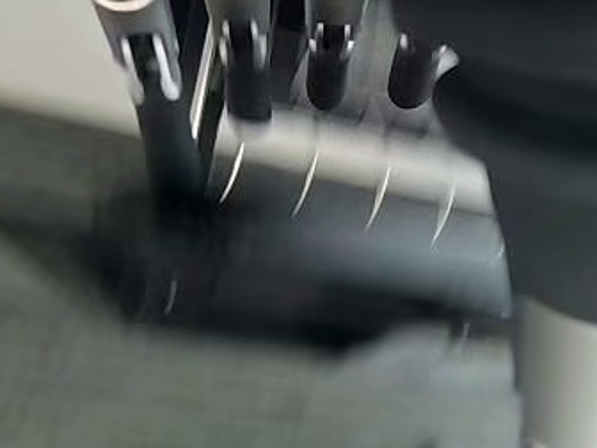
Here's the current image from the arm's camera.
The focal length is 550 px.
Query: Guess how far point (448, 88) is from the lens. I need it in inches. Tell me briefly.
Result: In camera coordinates, point (448, 88) has a depth of 2.8 in.
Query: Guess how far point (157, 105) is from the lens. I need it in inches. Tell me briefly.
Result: In camera coordinates, point (157, 105) has a depth of 7.1 in.
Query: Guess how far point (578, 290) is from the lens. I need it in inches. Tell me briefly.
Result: In camera coordinates, point (578, 290) has a depth of 2.8 in.
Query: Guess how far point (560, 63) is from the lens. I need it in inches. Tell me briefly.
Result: In camera coordinates, point (560, 63) has a depth of 2.2 in.
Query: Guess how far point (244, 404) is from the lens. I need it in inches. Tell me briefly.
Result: In camera coordinates, point (244, 404) has a depth of 28.2 in.
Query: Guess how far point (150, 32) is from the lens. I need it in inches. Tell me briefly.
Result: In camera coordinates, point (150, 32) has a depth of 5.7 in.
